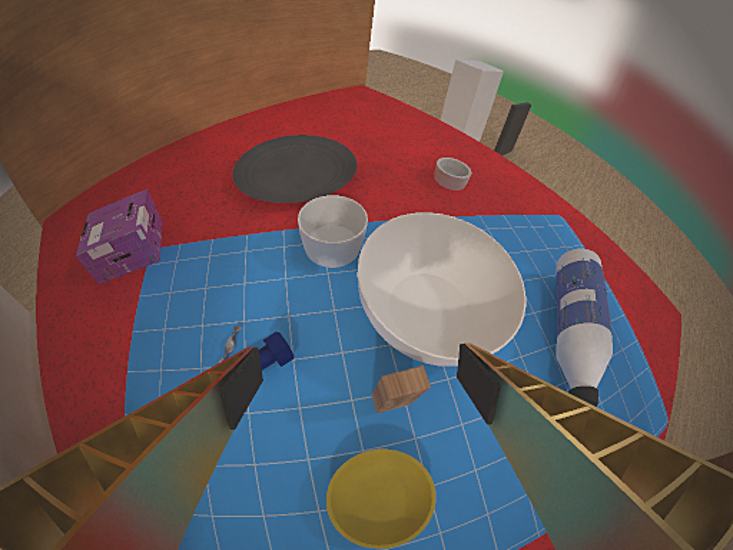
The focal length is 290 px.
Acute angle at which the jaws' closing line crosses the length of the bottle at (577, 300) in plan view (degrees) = 66°
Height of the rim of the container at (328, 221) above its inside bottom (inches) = 1.5 inches
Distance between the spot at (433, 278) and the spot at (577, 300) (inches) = 6.0 inches
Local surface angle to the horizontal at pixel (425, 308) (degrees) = 0°
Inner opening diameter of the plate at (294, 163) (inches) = 6.3 inches
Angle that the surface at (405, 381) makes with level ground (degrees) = 0°
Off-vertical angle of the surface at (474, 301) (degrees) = 54°
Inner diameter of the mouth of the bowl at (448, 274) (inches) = 5.5 inches
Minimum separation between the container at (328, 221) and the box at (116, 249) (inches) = 6.5 inches
